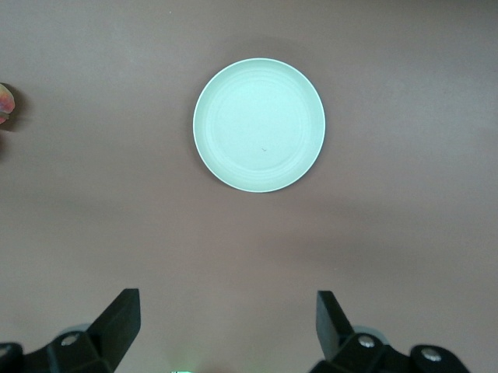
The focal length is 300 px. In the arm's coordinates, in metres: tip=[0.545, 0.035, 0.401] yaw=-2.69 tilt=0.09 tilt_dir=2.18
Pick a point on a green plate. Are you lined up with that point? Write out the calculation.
Green plate: at (259, 125)
Where the gripper would land: (239, 176)
Error right in the image ≈ 0.037 m
Error up in the image ≈ 0.091 m
Image right, in the arm's axes = (cos(yaw), sin(yaw)) = (cos(-2.69), sin(-2.69)) = (-0.900, -0.436)
Image up, in the arm's axes = (-sin(yaw), cos(yaw)) = (0.436, -0.900)
Move = error right × image right + error up × image up = 0.037 × (-0.900, -0.436) + 0.091 × (0.436, -0.900) = (0.006, -0.098) m
Goal = tip + move = (0.545, 0.035) + (0.006, -0.098) = (0.551, -0.063) m
Distance to move = √(0.006² + (-0.098)²) = 0.098 m
Lined up (within 0.02 m)? 0.098 ≥ 0.02, so no
